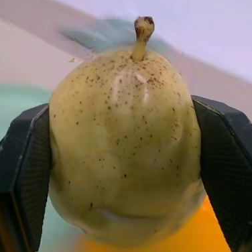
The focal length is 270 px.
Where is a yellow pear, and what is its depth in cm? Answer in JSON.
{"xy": [126, 142], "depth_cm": 7.4}
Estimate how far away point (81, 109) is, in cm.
8.0
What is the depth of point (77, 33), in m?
0.49
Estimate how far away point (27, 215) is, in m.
0.06
